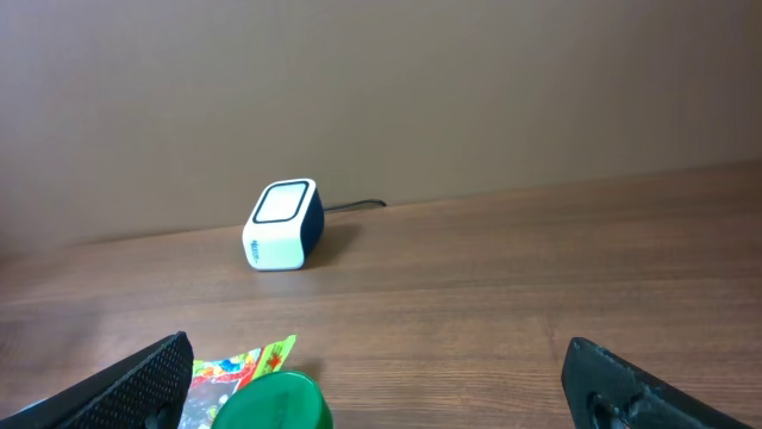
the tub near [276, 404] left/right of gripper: left
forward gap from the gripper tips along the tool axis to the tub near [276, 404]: 8 cm
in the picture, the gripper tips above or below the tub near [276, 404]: above
